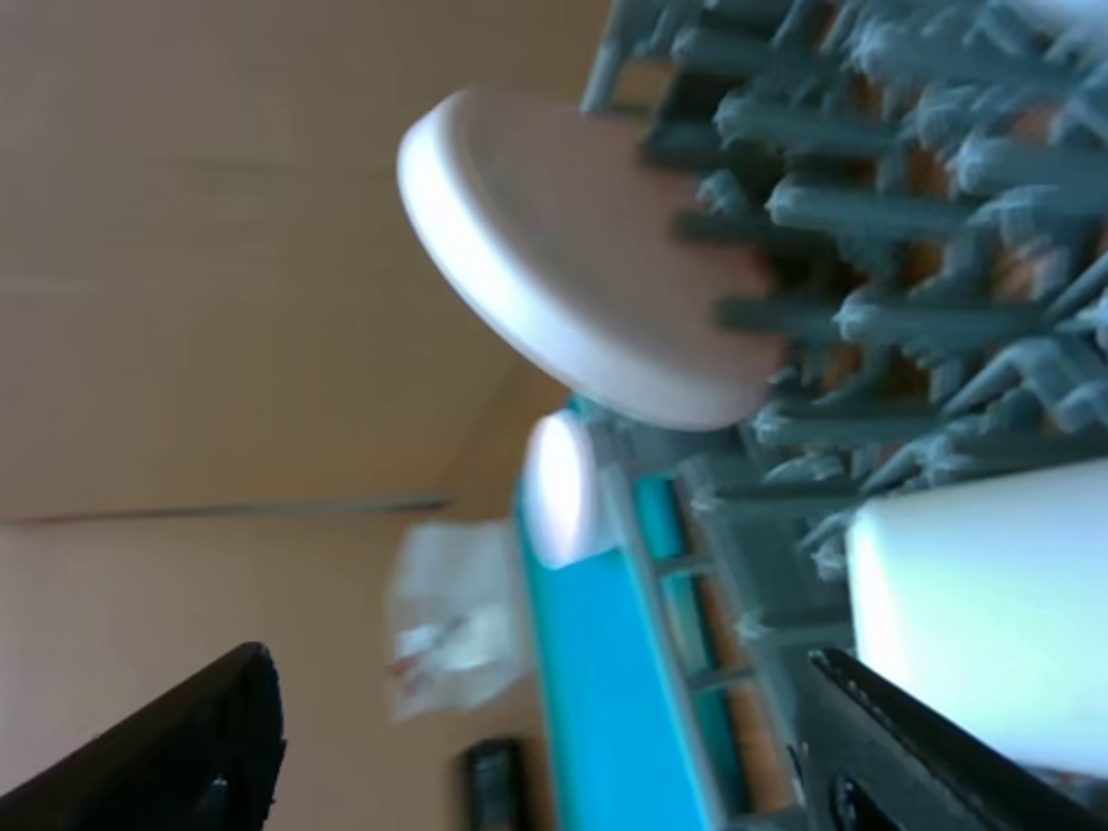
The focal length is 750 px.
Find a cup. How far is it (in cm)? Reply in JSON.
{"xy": [1074, 624], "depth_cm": 14.9}
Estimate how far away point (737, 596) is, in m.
0.334
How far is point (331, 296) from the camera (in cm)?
66.9
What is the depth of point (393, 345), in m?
0.760
